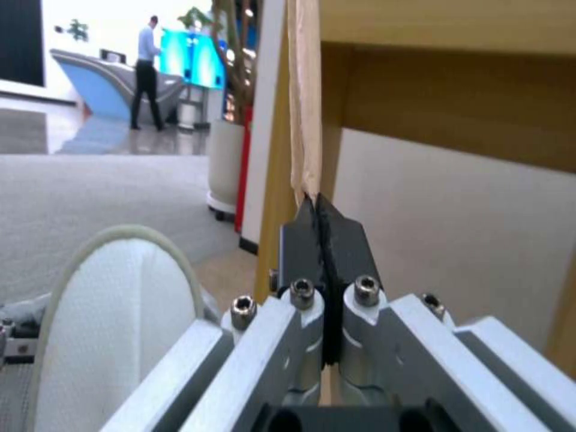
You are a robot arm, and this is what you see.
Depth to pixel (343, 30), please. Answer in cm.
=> 57.7 centimetres.
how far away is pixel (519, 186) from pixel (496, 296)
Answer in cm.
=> 30.1 centimetres.
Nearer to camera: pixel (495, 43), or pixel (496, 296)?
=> Pixel (495, 43).
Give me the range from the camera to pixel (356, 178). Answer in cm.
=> 124.3 centimetres.
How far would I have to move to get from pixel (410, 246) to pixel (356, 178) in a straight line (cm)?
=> 30.2 centimetres.
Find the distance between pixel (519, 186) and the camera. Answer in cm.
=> 97.1 centimetres.
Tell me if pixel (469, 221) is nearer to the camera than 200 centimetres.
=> Yes.
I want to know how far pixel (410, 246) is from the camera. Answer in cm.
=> 116.3 centimetres.
